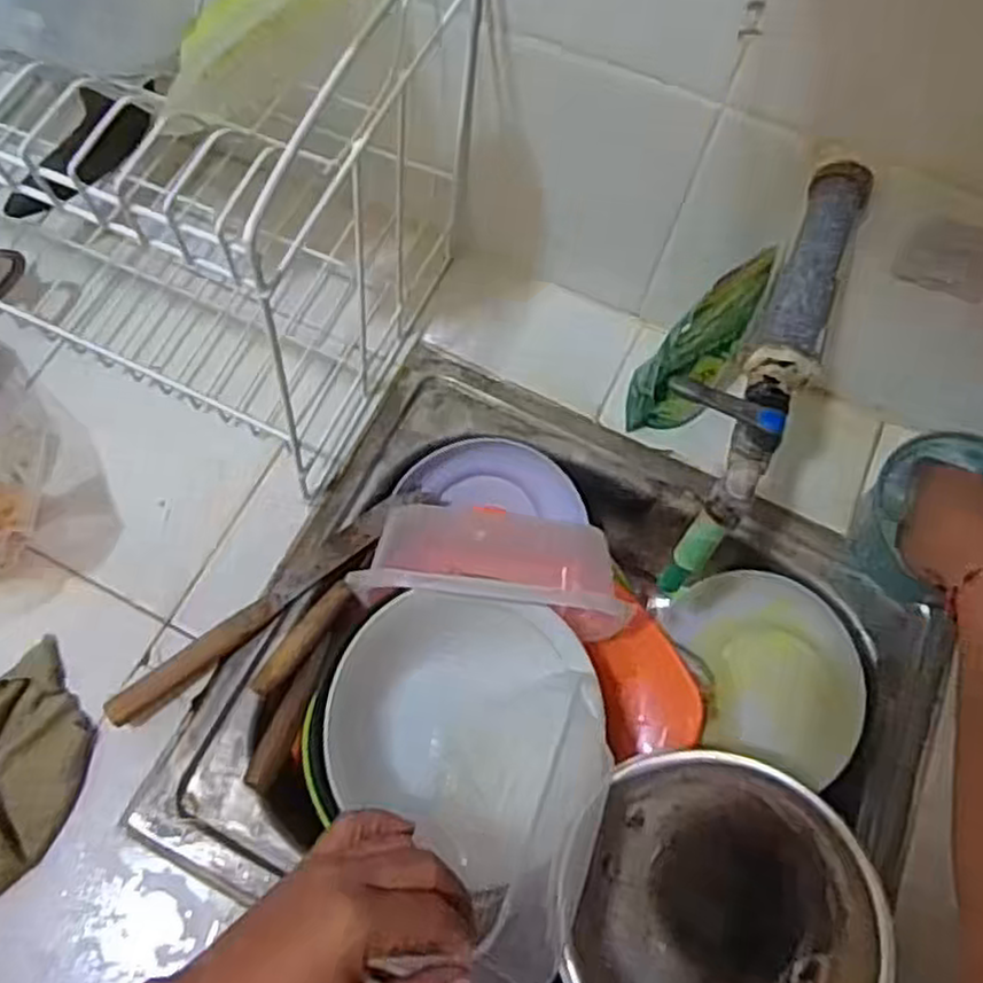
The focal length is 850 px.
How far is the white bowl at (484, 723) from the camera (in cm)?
52.9
